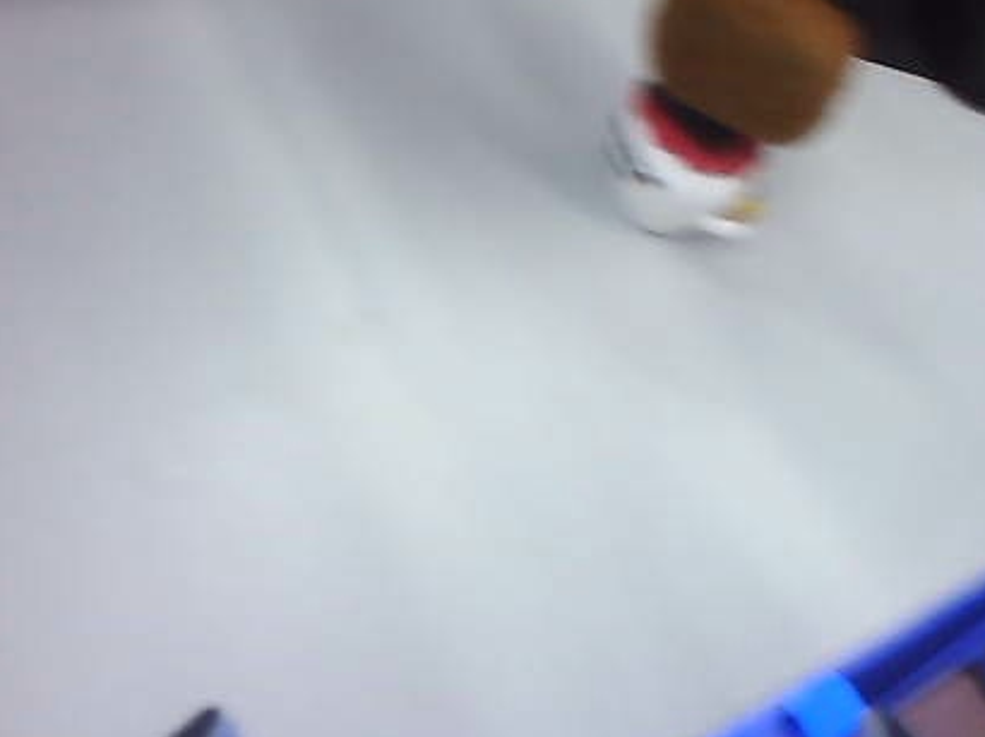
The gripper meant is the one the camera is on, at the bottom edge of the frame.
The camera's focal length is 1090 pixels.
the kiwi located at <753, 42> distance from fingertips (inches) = 11
